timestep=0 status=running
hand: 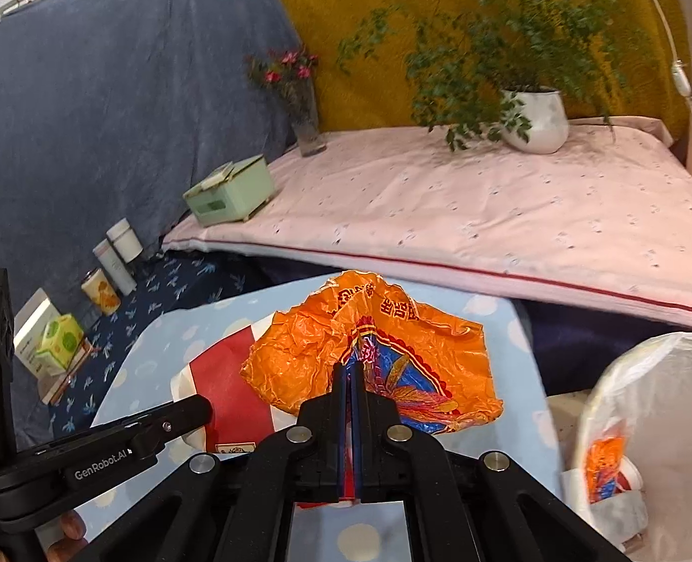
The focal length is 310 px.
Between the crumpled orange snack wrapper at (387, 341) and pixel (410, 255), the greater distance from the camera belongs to pixel (410, 255).
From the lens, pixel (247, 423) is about 14.9 cm away.
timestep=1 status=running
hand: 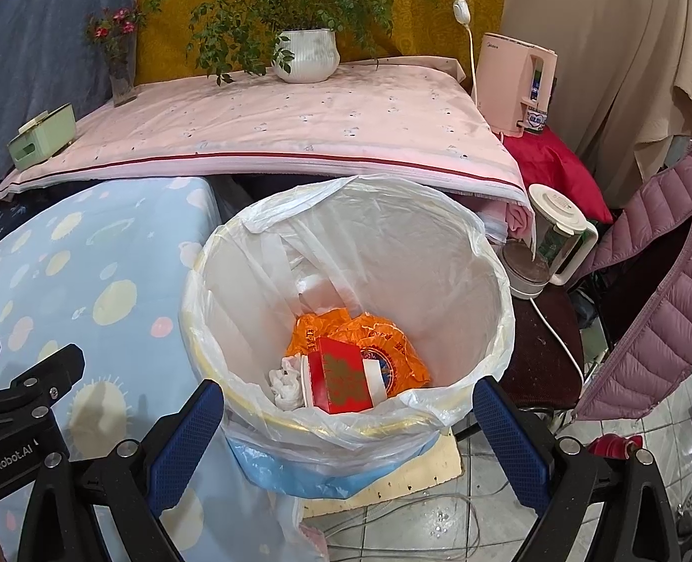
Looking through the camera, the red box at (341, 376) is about 29.0 cm away.
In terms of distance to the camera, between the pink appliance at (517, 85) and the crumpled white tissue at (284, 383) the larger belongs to the pink appliance.
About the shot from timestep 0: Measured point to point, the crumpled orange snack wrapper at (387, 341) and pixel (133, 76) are 109.4 cm apart.
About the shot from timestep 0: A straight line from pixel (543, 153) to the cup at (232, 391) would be 67.5 cm long.
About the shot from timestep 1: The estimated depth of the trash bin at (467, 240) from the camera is 25.9 cm.
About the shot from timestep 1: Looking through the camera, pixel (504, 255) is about 57.3 cm away.
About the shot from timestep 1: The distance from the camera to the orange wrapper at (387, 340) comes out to 36.8 cm.
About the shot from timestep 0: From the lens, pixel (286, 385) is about 12.4 cm away.
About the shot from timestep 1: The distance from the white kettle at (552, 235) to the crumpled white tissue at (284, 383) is 50.5 cm.
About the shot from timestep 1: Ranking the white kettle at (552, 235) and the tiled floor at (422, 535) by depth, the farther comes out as the tiled floor.
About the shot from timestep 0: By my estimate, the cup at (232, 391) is 16.0 cm from the camera.
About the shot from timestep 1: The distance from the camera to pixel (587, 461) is 5.1 cm.
